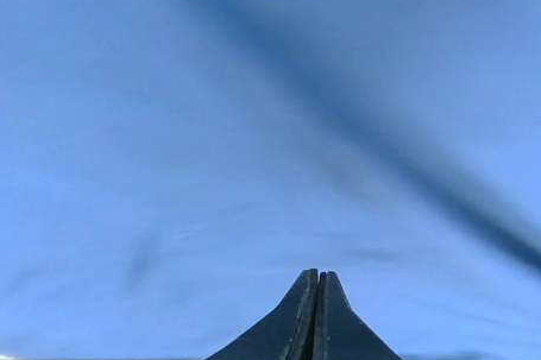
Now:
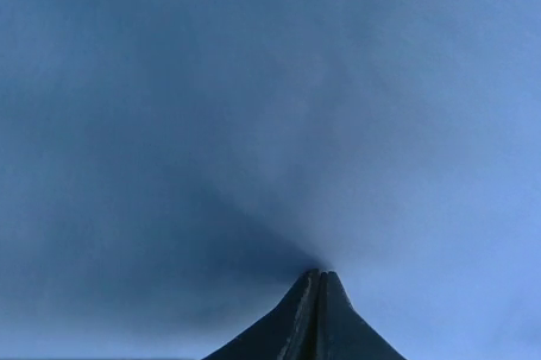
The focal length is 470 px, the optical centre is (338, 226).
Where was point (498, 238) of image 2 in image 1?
out of view
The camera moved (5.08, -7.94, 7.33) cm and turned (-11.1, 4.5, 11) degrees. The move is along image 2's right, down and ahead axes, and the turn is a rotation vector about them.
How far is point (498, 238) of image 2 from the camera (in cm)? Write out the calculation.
Match in image 1: out of view, so can't triangulate
Depth by eye ~ 16.1 cm
